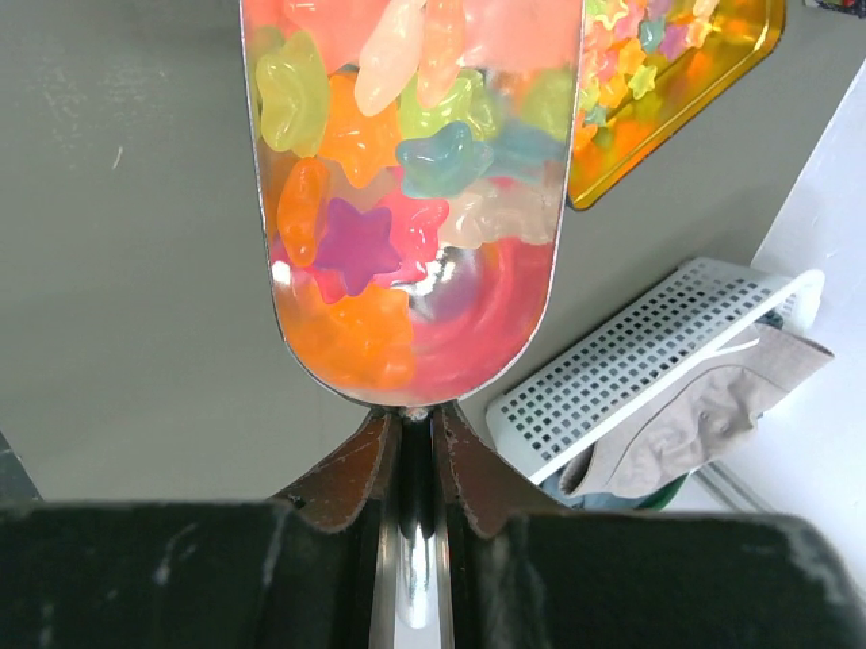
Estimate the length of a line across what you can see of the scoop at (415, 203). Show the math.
True span ≈ 6.2 cm
Edges: (261, 203), (564, 203)
Span in pixels = 564 - 261 = 303 px
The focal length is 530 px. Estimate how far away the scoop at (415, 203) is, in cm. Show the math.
Distance = focal length × true span / span in pixels = 530 × 6.2 / 303 = 10.8 cm
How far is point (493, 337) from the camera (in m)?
0.118
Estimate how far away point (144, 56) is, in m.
0.220
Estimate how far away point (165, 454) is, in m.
0.356
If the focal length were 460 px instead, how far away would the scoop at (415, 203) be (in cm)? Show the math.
Distance = focal length × true span / span in pixels = 460 × 6.2 / 303 = 9.4 cm
